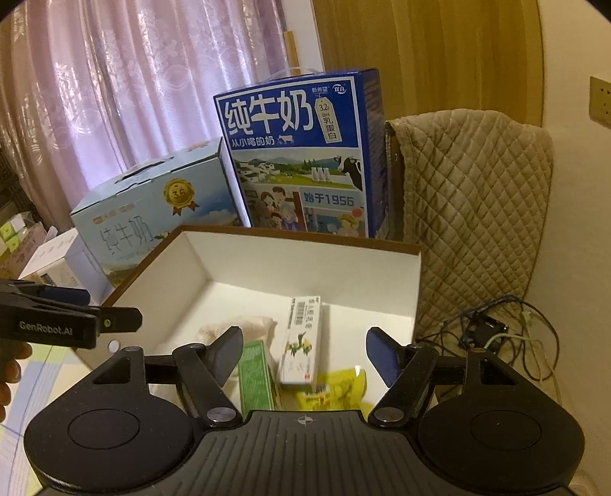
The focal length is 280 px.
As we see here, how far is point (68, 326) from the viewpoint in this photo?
0.403ft

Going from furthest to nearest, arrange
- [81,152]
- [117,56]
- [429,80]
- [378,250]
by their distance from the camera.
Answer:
[81,152], [117,56], [429,80], [378,250]

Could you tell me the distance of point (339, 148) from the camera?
33.0 cm

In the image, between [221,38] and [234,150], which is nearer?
[234,150]

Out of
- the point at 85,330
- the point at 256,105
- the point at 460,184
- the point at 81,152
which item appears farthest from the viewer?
the point at 81,152

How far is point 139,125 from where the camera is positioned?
106.3 centimetres

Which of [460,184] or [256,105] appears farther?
[460,184]

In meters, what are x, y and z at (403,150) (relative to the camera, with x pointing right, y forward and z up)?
(0.154, 0.408, 0.180)

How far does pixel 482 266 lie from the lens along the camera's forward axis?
56.7 centimetres

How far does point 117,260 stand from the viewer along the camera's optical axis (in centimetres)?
41.0

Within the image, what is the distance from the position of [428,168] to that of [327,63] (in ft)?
0.80

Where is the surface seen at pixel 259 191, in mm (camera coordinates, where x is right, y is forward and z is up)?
(-72, 437, 115)

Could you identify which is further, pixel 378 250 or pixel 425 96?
pixel 425 96

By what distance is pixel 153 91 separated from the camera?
98.5 cm

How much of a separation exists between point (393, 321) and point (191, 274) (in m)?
0.31

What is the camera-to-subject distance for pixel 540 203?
18.89 inches

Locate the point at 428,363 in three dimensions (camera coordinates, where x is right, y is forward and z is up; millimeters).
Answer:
(39, 81, -31)

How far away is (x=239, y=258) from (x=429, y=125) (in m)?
0.37

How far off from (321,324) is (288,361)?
0.277 feet

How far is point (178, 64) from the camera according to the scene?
0.94m

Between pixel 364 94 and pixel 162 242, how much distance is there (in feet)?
1.07

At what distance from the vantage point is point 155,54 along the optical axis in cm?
87.6

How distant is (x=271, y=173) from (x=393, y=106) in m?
0.24
